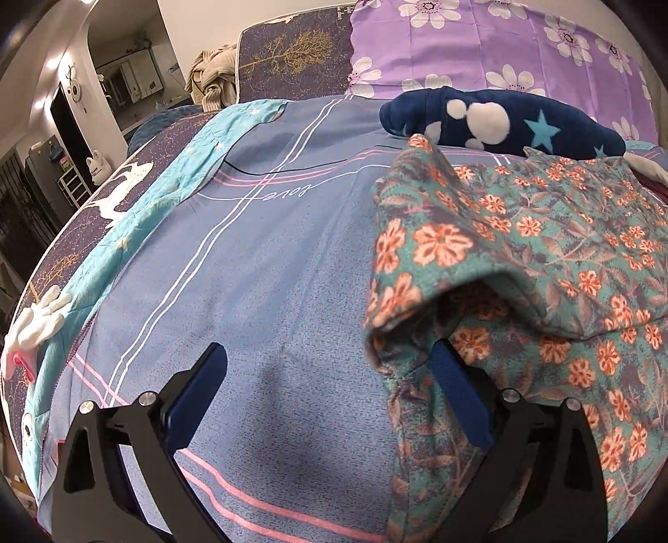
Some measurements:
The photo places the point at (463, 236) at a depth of 3.2in.
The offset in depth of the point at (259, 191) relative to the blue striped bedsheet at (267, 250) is 4.0in.
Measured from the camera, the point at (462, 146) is 11.3in away.
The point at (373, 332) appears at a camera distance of 3.4in.
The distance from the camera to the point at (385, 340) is 3.8in.
